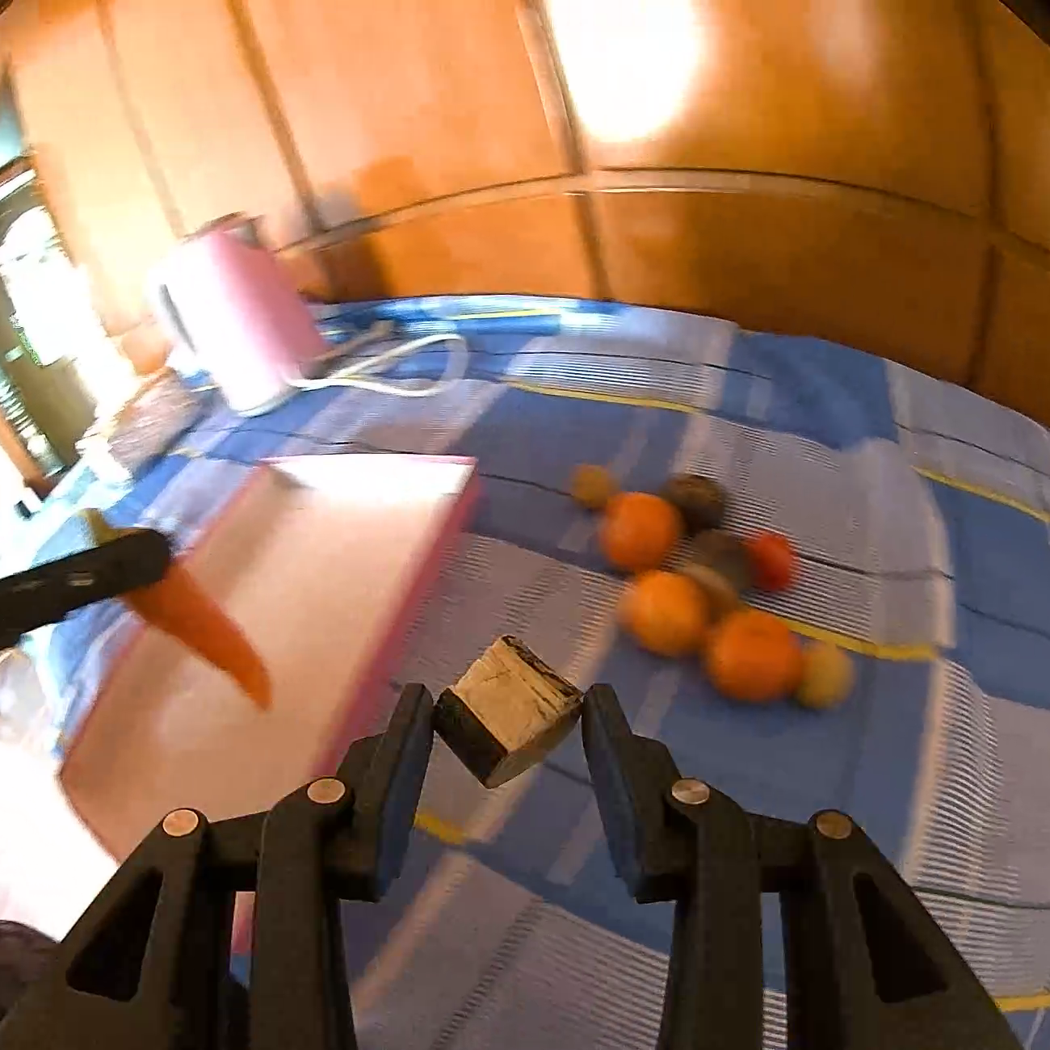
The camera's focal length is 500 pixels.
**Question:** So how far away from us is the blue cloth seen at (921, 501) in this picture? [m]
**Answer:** 0.21 m.

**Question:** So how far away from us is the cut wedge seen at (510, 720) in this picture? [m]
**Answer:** 0.11 m.

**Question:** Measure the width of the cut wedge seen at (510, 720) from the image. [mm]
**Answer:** 31 mm.

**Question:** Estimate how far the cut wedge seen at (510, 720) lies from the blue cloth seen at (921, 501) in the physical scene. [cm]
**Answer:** 27 cm.

